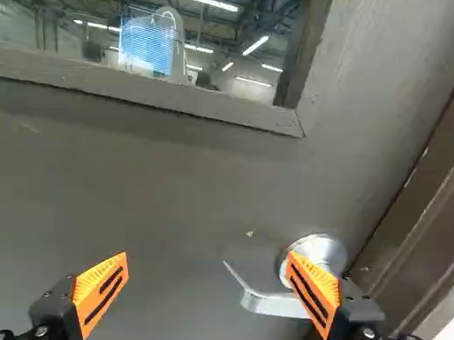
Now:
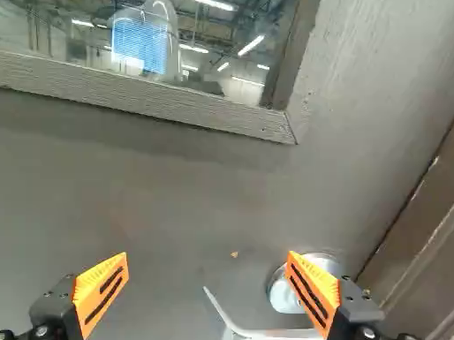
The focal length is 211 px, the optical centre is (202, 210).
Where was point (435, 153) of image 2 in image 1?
[425, 145]
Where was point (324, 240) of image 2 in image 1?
[328, 222]
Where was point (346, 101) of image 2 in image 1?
[347, 100]
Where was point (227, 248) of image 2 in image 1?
[243, 228]
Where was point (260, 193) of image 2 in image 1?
[273, 179]
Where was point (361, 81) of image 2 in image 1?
[360, 84]
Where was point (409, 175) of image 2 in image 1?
[402, 164]
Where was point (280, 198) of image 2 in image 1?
[290, 183]
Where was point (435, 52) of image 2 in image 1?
[423, 59]
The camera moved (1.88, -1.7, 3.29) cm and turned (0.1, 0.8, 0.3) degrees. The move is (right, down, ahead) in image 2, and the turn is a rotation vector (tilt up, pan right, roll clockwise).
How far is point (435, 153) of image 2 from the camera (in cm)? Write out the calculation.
Same point in image 1: (425, 145)
Lens distortion: too large to triangulate
Depth ≈ 18.3 cm
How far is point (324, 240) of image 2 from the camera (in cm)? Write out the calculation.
Same point in image 1: (328, 222)
Lens distortion: small
Without the rotation = (328, 222) rotated by (-0.1, -0.8, -0.3) degrees = (324, 222)
Parallax in y = 222 − 240 = -18 px
Pixels from centre = 222 − 210 = 12 px
Depth = (focal length × move down − pixels from centre × move ahead) / parallax = (211 × (-1.7) − 12 × 3.29) / (-18) = (-358.7 − 39.48) / (-18) = -398.18 / (-18) = 22.1 cm
